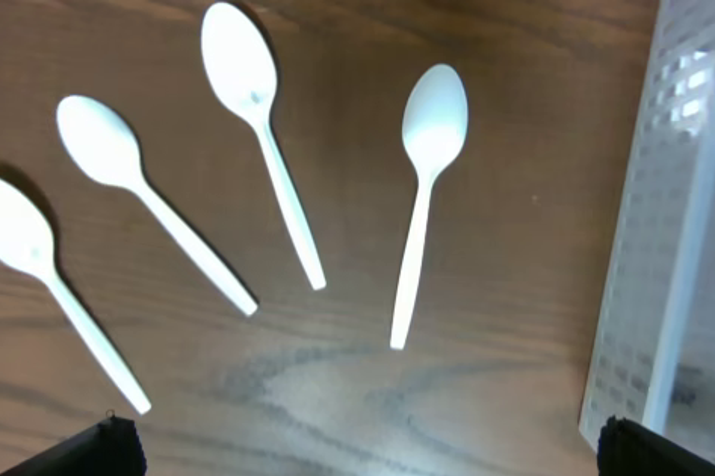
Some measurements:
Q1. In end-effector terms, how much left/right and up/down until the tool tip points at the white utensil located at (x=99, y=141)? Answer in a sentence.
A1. Lining the jaws up with the white utensil located at (x=99, y=141) requires a translation of 156 mm to the left and 15 mm up.

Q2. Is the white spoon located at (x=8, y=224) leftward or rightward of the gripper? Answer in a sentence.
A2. Relative to the gripper, the white spoon located at (x=8, y=224) is on the left.

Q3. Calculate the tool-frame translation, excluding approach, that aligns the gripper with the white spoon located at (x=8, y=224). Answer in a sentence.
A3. The sideways and vertical offset from the gripper's axis to the white spoon located at (x=8, y=224) is 209 mm to the left and 28 mm down.

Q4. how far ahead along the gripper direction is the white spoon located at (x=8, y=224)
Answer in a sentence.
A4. The remaining forward travel before the fingers are even with the white spoon located at (x=8, y=224) is 199 mm.

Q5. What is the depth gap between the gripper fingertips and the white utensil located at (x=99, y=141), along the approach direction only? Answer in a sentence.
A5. Counting only the direction the gripper points, the white utensil located at (x=99, y=141) is ahead of the jaw tips by 222 mm.

